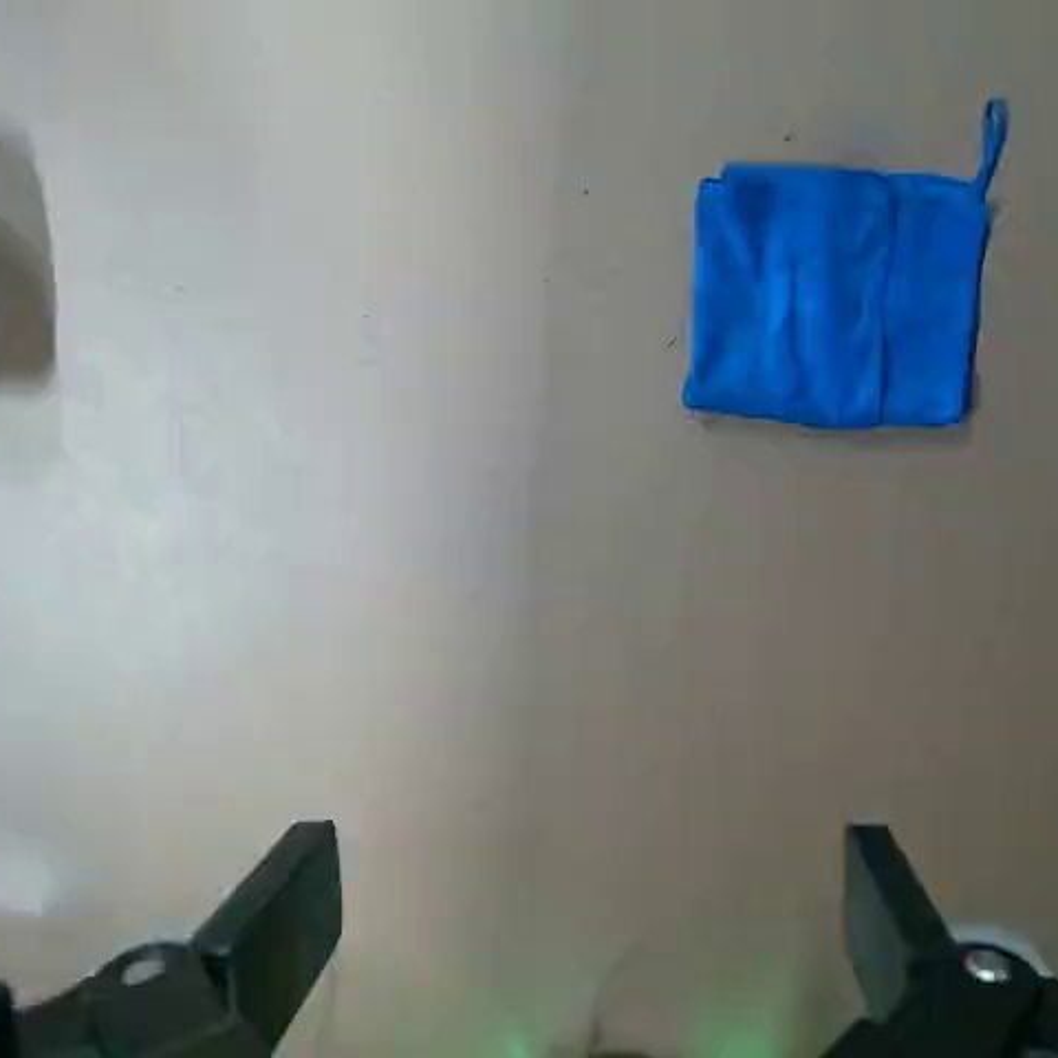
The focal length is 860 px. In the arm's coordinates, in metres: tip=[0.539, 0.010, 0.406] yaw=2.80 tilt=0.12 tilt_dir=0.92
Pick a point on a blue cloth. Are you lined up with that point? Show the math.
Blue cloth: pixel (834, 274)
Going straight down, the gripper lands at: (655, 476)
Offset right in the picture ≈ 0.106 m
Offset up in the picture ≈ 0.123 m
Picture right, in the arm's axes = (cos(yaw), sin(yaw)) = (cos(2.80), sin(2.80)) = (-0.942, 0.335)
Picture up, in the arm's axes = (-sin(yaw), cos(yaw)) = (-0.335, -0.942)
Move = offset right × picture right + offset up × picture up = 0.106 × (-0.942, 0.335) + 0.123 × (-0.335, -0.942) = (-0.141, -0.080) m
Target = tip + move = (0.539, 0.010) + (-0.141, -0.080) = (0.398, -0.070) m
Distance to move = √((-0.141)² + (-0.080)²) = 0.162 m
Lined up (within 0.02 m)? 0.162 ≥ 0.02, so no
